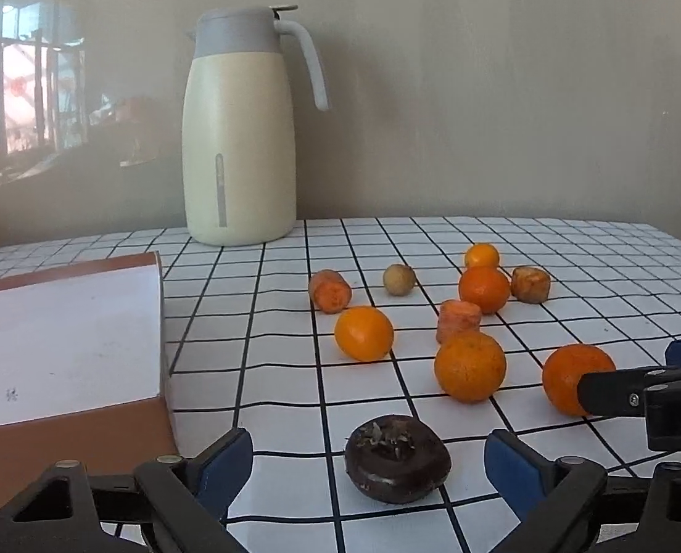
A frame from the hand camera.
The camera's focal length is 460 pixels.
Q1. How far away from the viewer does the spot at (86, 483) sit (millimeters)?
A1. Around 78 millimeters

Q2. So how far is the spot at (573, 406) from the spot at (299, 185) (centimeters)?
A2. Around 48.9 centimeters

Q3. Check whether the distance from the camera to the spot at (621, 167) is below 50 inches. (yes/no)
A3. Yes

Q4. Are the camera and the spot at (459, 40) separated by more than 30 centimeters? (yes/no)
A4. Yes

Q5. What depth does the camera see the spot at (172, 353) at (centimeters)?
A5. Around 29.4 centimeters

